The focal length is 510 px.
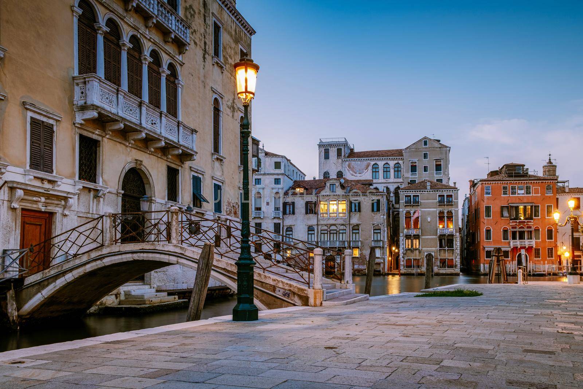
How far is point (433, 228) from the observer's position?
59312 mm

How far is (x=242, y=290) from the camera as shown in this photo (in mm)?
8992

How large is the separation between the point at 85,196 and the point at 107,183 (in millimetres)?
955

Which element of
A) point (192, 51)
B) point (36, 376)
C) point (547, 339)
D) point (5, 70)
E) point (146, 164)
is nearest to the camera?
point (36, 376)

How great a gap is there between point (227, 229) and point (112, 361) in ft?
29.8

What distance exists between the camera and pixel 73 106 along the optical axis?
14766 mm

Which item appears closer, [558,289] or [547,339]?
[547,339]

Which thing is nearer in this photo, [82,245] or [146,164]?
[82,245]

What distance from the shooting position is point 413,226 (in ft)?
195

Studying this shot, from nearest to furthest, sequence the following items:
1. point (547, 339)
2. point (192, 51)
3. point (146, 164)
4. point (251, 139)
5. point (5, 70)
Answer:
point (547, 339) < point (5, 70) < point (146, 164) < point (192, 51) < point (251, 139)

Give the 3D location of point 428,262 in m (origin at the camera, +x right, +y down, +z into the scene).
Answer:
(6.78, 3.36, 25.34)

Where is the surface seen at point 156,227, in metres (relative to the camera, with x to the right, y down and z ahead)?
(-4.22, 1.03, 16.05)

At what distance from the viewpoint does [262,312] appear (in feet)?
33.2

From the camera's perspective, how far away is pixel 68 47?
14648 mm

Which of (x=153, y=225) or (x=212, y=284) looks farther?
(x=212, y=284)

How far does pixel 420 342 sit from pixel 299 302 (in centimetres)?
636

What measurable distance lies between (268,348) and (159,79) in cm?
1577

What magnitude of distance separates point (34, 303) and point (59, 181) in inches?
131

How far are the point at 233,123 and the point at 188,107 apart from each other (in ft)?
15.7

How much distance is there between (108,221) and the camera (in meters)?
15.1

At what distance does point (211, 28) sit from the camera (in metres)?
23.8

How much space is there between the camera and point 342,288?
14.5 m

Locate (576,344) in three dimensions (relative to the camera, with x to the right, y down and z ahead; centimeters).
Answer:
(342, 180, 614)
